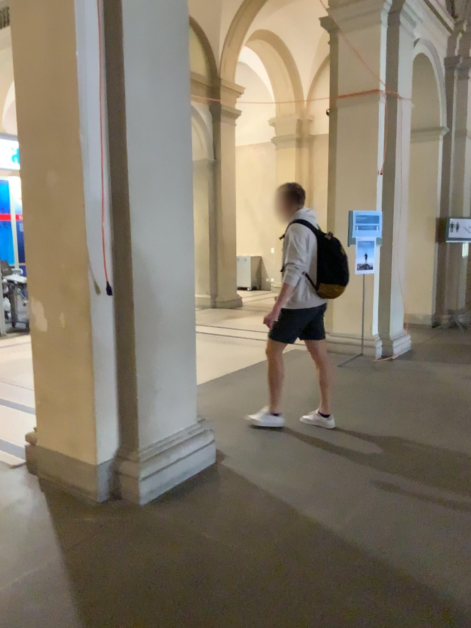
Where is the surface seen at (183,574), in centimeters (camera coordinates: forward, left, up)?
(236, 24, -119)

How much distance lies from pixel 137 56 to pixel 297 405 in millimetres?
3008

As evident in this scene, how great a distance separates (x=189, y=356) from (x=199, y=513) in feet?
3.21

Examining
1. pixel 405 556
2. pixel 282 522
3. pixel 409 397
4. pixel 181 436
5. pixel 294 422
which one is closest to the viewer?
pixel 405 556

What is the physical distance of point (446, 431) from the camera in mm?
3992

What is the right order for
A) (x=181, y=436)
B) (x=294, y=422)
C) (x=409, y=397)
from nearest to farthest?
1. (x=181, y=436)
2. (x=294, y=422)
3. (x=409, y=397)

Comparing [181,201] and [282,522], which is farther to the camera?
[181,201]

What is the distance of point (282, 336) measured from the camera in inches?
155

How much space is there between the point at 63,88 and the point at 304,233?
1.88 metres

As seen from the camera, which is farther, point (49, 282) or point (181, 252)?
point (181, 252)

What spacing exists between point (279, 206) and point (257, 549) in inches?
95.9

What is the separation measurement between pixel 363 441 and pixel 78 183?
2.64 meters

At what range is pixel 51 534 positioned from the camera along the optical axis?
8.78ft

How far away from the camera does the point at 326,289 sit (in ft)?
12.7

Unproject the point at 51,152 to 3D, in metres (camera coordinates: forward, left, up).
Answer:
(2.89, 1.03, 0.89)

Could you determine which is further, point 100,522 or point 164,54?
point 164,54

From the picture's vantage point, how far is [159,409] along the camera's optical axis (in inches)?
126

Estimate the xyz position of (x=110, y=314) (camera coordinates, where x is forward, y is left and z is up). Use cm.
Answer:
(295, 71, -1)

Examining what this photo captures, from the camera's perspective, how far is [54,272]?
3.00m

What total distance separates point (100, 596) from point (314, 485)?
1.44 m

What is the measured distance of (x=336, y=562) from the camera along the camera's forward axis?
7.97 feet

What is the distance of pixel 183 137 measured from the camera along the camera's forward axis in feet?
10.5

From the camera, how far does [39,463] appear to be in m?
3.33
